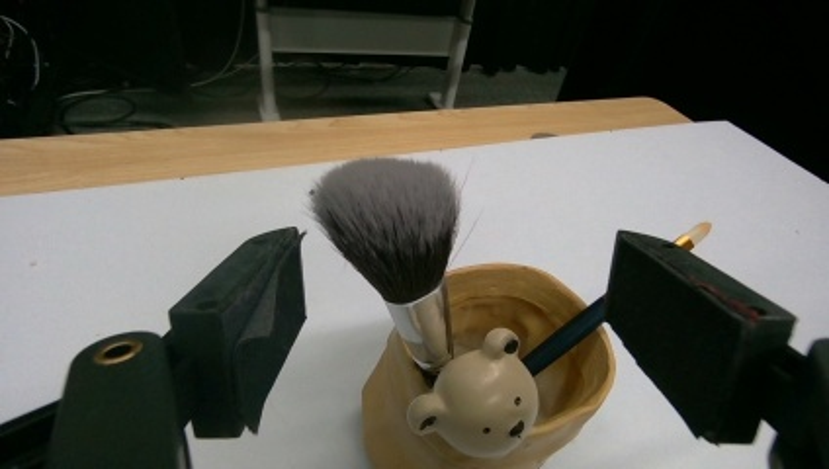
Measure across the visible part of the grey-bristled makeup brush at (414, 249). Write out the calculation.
Real span ≈ 1.9 cm
Endpoints: (369, 281), (457, 219)
Span in the image = √((457 - 369)² + (281 - 219)²) = 108 px
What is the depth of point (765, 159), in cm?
45.7
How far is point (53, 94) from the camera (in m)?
1.383
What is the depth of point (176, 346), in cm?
6.3
